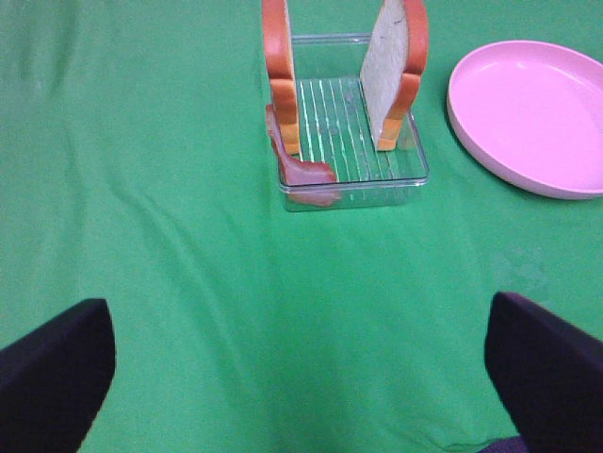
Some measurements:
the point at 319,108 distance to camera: 50.2 cm
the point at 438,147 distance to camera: 48.2 cm
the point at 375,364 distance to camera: 36.5 cm
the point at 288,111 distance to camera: 41.4 cm
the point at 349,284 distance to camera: 39.7 cm
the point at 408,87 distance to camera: 40.0 cm
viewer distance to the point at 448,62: 55.1 cm
